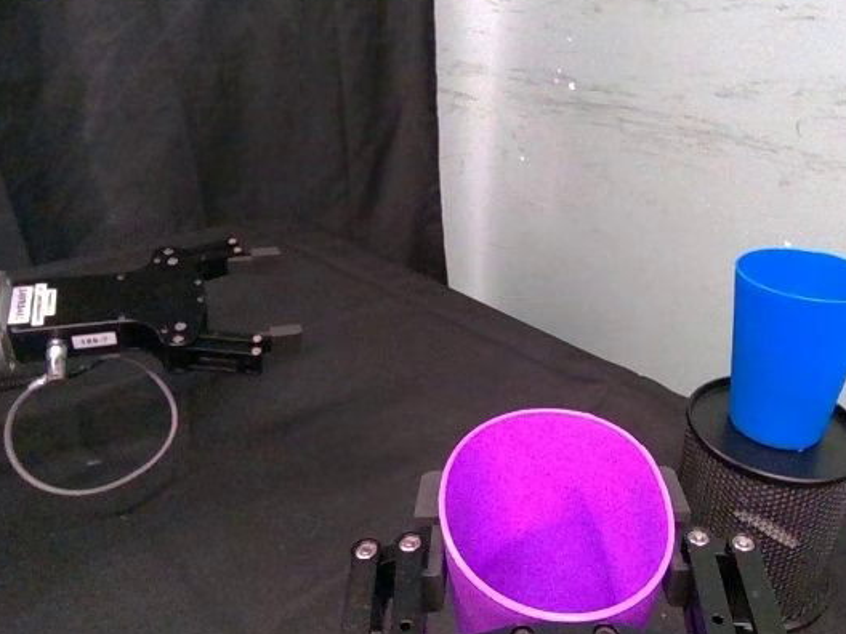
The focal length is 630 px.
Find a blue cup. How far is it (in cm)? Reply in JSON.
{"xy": [805, 306], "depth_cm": 26.1}
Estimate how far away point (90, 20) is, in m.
0.686
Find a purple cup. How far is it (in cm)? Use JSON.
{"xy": [553, 500], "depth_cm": 16.4}
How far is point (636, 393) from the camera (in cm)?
49.9
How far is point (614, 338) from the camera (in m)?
0.930
